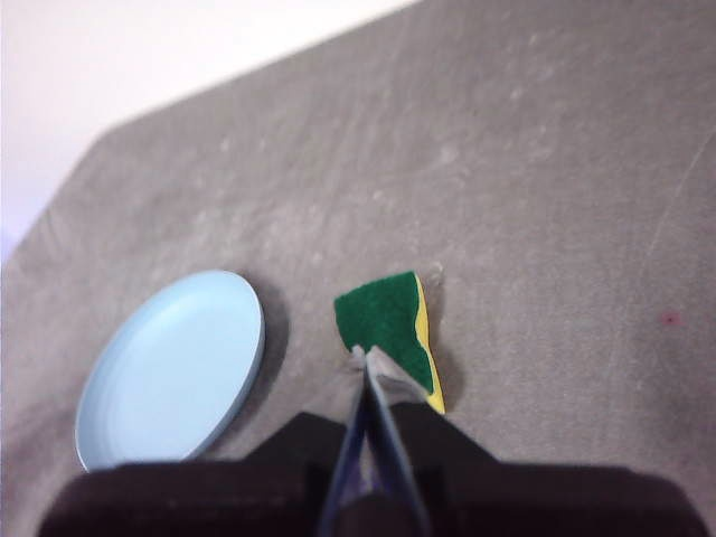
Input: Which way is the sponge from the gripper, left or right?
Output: right
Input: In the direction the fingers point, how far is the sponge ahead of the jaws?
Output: 20 centimeters
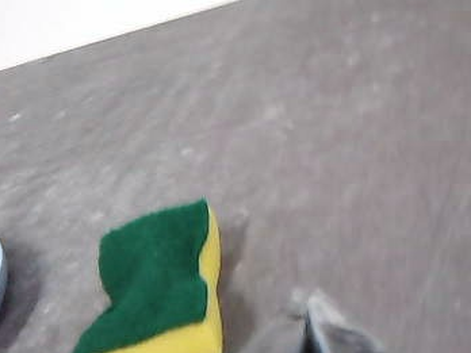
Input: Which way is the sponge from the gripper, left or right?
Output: left
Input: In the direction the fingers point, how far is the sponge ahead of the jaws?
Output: 12 centimeters
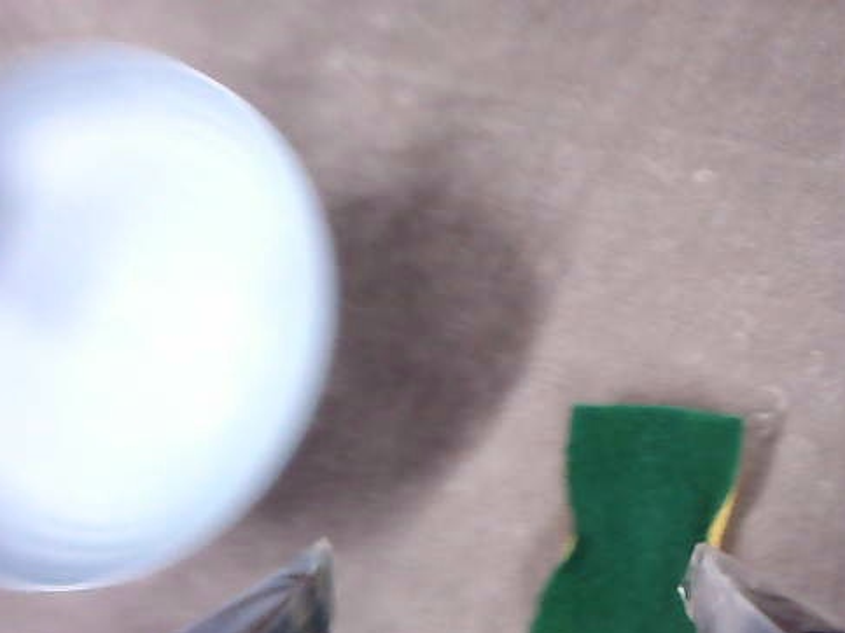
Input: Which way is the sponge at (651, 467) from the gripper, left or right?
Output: right
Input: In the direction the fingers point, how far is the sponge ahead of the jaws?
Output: 15 centimeters
